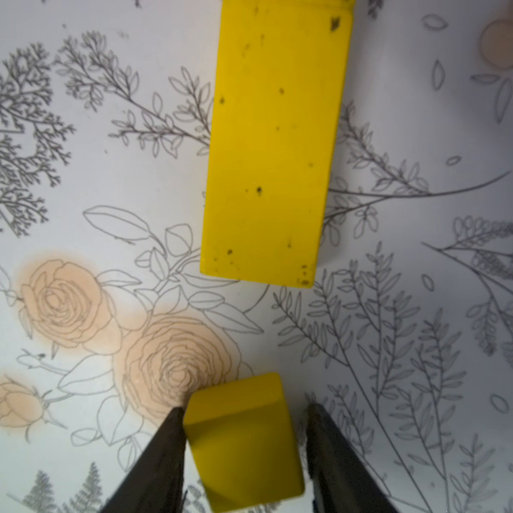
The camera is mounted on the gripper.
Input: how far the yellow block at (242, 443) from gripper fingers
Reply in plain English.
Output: The Euclidean distance from the gripper fingertips to the yellow block at (242, 443) is 1.2 centimetres.
